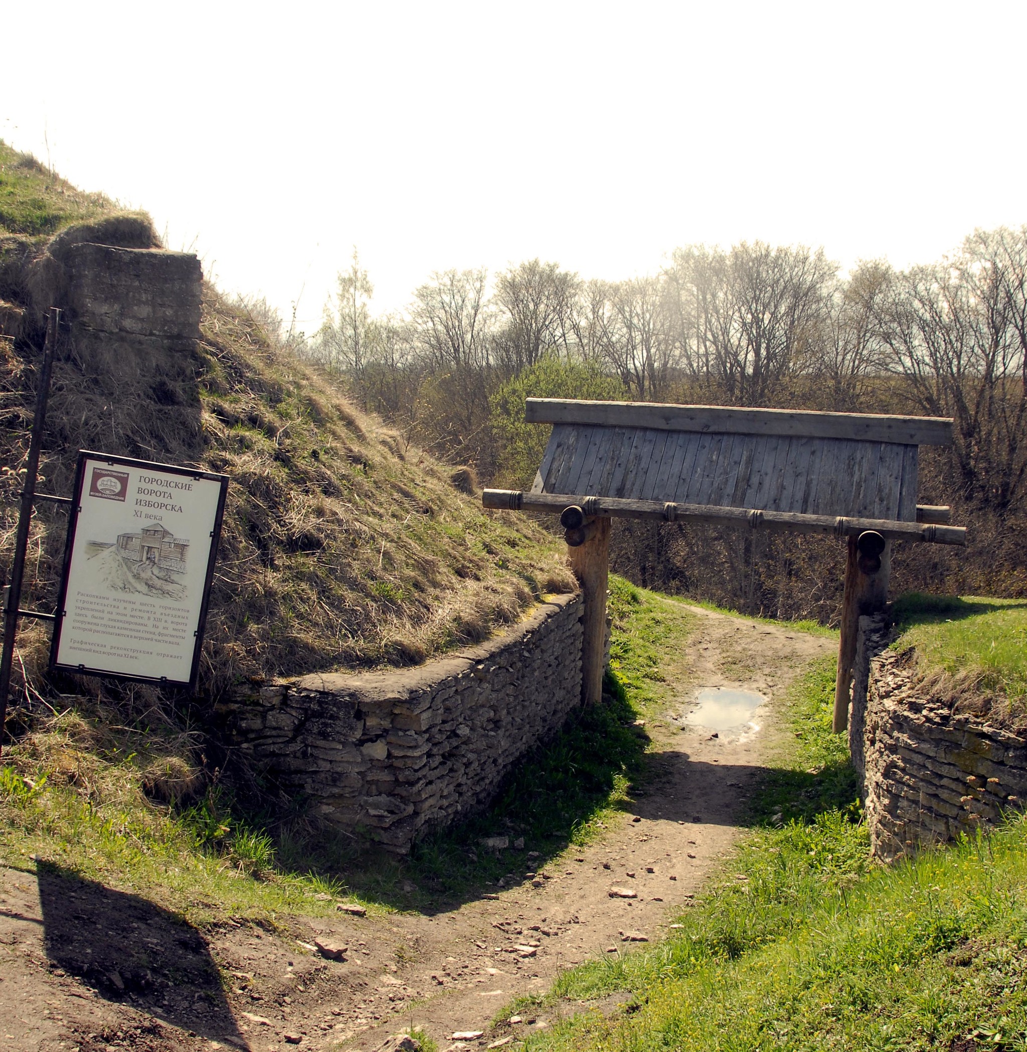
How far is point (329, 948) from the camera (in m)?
4.578
